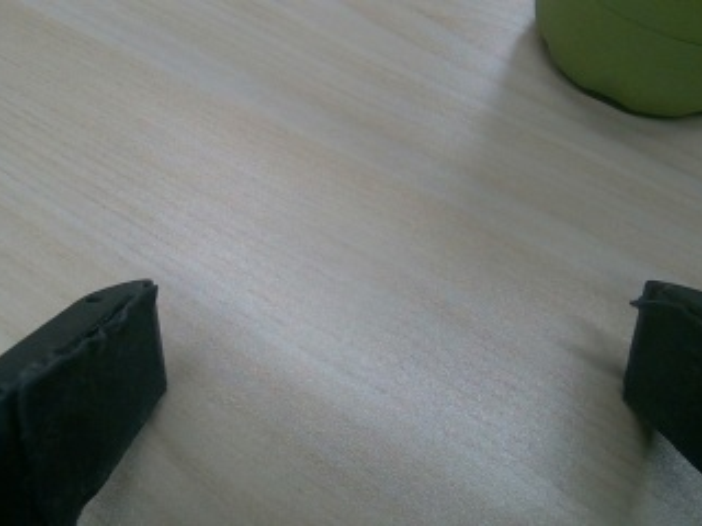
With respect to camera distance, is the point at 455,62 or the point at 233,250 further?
the point at 455,62

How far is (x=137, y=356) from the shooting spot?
2.96 inches

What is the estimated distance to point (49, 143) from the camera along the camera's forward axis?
125 mm

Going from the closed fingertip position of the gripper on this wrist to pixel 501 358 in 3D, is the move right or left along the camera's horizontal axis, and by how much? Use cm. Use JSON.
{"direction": "right", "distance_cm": 2.4}

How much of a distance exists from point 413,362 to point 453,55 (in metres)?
0.093

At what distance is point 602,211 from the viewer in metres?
0.118

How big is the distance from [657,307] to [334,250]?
0.065 meters

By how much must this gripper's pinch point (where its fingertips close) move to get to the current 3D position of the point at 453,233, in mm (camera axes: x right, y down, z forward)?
(16, -16, 2)

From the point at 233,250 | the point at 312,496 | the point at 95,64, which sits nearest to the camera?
the point at 312,496

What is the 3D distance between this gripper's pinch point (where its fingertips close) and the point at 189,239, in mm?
48

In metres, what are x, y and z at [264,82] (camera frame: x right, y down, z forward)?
(-0.025, -0.052, 0.135)

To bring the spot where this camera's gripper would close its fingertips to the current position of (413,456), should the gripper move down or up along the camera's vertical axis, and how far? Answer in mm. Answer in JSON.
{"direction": "down", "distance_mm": 29}

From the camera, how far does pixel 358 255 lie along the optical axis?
0.112 m

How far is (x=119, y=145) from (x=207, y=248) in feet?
0.134

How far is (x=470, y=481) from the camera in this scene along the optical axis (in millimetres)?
91

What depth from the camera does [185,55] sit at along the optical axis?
140 mm

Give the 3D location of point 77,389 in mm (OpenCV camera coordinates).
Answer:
(-36, 17, 62)

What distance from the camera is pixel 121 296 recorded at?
7.5 centimetres

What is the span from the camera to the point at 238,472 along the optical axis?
0.091 meters

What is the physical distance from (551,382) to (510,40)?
0.102 meters

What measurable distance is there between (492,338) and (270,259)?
0.173 feet

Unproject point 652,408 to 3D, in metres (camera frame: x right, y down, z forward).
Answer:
(0.051, 0.025, 0.080)

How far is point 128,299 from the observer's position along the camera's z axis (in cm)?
7.5

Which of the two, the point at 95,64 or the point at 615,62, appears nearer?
the point at 615,62

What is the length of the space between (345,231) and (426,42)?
0.070 metres

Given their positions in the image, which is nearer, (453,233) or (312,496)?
(312,496)

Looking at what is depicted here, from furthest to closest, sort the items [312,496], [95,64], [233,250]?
1. [95,64]
2. [233,250]
3. [312,496]
